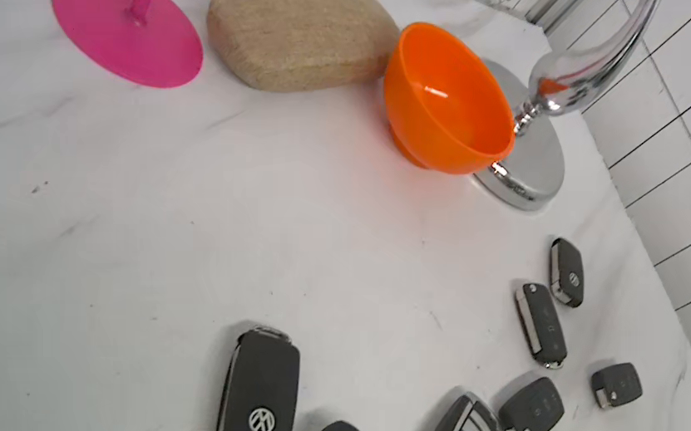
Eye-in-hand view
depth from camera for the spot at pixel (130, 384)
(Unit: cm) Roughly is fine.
26
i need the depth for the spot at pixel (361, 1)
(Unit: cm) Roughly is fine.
46
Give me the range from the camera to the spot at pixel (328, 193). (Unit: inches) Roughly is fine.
15
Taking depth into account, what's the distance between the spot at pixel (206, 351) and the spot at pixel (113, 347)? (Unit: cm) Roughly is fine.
4
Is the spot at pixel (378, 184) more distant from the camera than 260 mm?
yes
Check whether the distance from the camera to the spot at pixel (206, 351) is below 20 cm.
no
